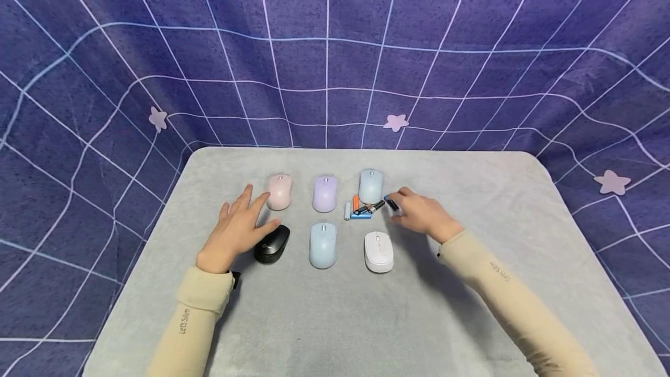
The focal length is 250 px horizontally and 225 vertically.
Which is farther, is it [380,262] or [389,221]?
[389,221]

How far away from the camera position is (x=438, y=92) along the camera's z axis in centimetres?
54.4

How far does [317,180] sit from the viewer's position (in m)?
0.63

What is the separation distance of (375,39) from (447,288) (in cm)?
55.0

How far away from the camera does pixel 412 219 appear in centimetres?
46.4

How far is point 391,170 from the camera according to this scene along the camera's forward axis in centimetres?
68.6

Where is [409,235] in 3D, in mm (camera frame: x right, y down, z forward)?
(157, 122, 580)

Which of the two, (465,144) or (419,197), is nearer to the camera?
(419,197)

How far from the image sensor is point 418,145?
2.350 ft

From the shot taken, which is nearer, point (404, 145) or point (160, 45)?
point (160, 45)

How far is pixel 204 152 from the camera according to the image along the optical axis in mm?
721

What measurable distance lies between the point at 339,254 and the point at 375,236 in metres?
0.09

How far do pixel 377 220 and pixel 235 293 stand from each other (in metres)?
0.34

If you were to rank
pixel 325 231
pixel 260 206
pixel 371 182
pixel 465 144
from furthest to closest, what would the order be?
pixel 465 144 > pixel 371 182 > pixel 325 231 > pixel 260 206

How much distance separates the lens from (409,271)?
52.5 centimetres

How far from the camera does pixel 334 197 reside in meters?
0.61

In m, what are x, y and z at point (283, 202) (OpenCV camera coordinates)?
(-0.143, 0.039, 0.610)

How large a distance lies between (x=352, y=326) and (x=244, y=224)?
28.6 centimetres

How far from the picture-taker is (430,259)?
1.799ft

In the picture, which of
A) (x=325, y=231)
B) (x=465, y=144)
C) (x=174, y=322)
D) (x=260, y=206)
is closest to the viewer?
(x=174, y=322)

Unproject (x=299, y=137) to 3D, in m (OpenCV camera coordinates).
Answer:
(-0.117, -0.159, 0.702)

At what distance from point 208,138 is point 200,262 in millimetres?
478

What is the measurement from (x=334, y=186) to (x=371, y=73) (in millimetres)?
294
